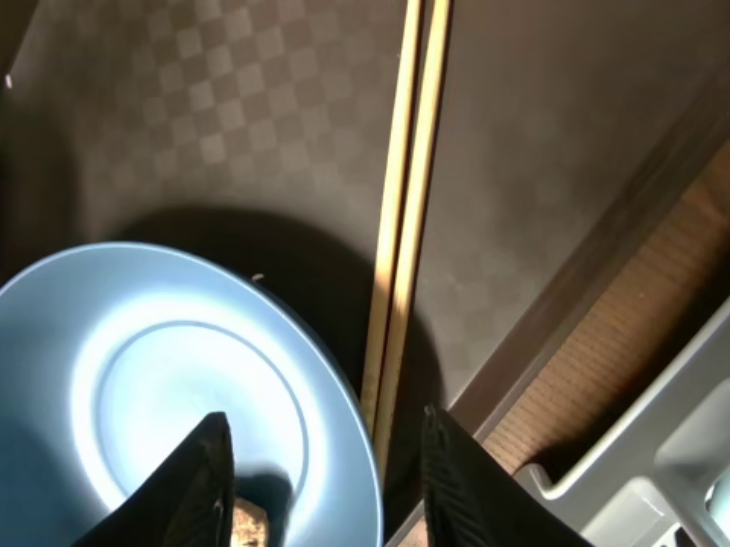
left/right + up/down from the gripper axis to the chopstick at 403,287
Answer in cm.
You'd move 2.9 cm right and 2.2 cm down.
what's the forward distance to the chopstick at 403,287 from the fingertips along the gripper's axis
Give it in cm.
About 11.6 cm.
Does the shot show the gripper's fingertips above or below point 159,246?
The gripper's fingertips appear below point 159,246 in the shot.
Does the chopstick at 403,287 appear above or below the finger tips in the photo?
The chopstick at 403,287 appears above the finger tips in the photo.
